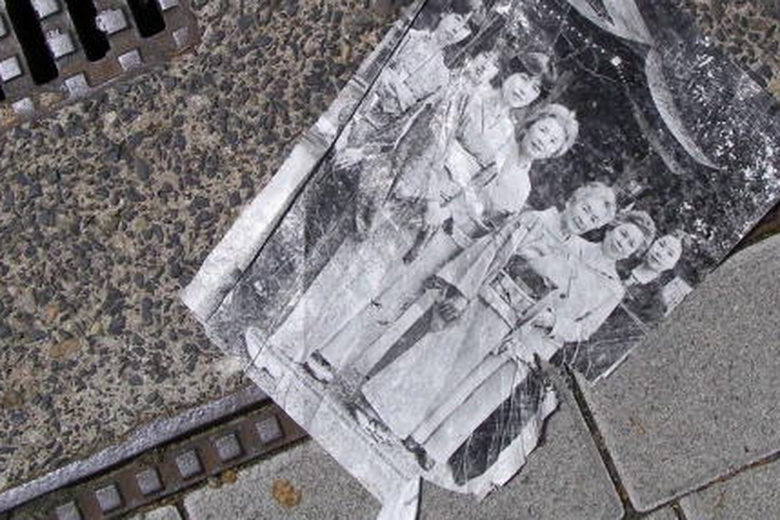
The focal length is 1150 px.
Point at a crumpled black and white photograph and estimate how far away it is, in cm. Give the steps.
Position in the image: (495, 208)
Opposite edges: (304, 426), (670, 6)
Apparent size = sqrt((670 - 304)^2 + (426 - 6)^2) = 557 px
Real size: about 31.0 cm
Distance from the camera = focal length * real size / apparent size = 1150 * 31.0 / 557 = 64.0 cm
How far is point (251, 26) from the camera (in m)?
0.649
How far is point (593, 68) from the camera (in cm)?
63.8
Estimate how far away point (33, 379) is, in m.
0.640
